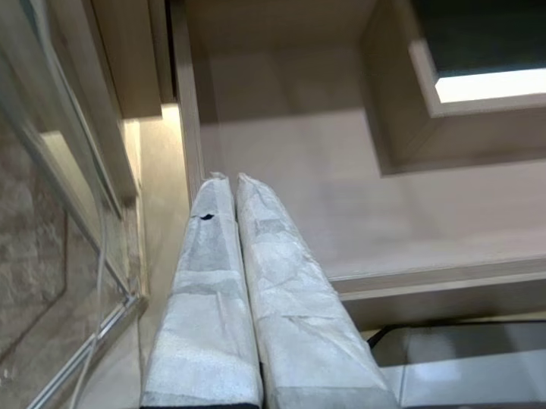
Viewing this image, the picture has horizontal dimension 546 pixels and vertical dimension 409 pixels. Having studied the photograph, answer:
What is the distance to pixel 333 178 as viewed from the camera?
65.0 centimetres

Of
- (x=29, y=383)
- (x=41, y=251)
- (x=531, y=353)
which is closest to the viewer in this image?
(x=531, y=353)

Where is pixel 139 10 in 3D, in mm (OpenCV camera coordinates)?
(-149, -214, 525)

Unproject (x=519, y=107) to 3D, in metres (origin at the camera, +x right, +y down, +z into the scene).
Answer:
(0.265, -0.105, 0.589)

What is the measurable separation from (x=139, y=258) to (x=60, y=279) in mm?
140

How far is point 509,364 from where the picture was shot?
0.602m

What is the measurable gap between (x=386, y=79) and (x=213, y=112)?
8.80 inches

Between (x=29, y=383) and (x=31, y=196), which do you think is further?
(x=31, y=196)

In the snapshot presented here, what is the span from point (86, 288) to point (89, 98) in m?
0.357

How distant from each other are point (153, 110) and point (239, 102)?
0.127m

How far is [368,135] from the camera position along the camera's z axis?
26.79 inches

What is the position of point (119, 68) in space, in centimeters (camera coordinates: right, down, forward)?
(-19.6, -17.3, 60.1)

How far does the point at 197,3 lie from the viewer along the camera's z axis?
58.1cm

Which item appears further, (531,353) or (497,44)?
(497,44)

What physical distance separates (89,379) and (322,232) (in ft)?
1.446

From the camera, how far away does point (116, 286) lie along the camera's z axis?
2.481 ft

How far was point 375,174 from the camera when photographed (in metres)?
0.661

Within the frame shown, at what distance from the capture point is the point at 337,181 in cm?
64.9

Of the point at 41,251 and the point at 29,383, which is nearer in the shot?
the point at 29,383

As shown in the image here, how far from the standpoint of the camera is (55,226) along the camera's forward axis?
0.811 m

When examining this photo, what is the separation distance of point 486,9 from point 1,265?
878mm

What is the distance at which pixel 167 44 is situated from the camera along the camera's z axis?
60.1 cm

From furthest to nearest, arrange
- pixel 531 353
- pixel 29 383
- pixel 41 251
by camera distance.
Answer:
pixel 41 251
pixel 29 383
pixel 531 353
